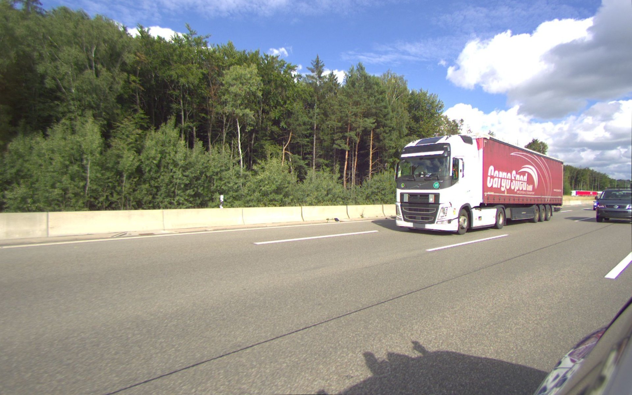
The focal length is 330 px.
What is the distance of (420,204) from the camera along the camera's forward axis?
1302cm

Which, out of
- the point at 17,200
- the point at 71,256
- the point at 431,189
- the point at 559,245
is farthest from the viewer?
the point at 17,200

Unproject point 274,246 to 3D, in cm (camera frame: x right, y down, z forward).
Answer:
(-105, 143, 917)

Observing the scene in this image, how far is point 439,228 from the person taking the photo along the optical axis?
12403 millimetres

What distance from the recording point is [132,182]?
2908cm

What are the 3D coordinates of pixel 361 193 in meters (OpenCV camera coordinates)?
(6.65, -0.08, 43.55)

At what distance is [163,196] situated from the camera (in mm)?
28916

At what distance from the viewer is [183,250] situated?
27.6 feet

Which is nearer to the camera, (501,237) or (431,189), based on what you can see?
(501,237)

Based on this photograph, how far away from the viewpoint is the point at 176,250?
8375mm

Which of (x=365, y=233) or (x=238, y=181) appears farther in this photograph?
(x=238, y=181)

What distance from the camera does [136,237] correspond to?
1084 cm

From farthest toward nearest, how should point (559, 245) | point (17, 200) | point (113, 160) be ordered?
1. point (113, 160)
2. point (17, 200)
3. point (559, 245)

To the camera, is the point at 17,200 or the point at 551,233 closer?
the point at 551,233

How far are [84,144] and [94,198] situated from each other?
6083 millimetres

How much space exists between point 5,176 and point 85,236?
18.5 metres

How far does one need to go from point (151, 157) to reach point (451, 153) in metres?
25.1

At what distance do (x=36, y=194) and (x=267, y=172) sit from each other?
18934 mm

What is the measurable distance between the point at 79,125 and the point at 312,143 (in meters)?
35.7

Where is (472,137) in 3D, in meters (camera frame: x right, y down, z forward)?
(6.47, -2.18, 13.17)

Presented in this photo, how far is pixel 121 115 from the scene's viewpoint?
30.5 meters

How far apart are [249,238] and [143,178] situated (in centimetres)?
2206

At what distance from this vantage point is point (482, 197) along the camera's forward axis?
13.6 meters
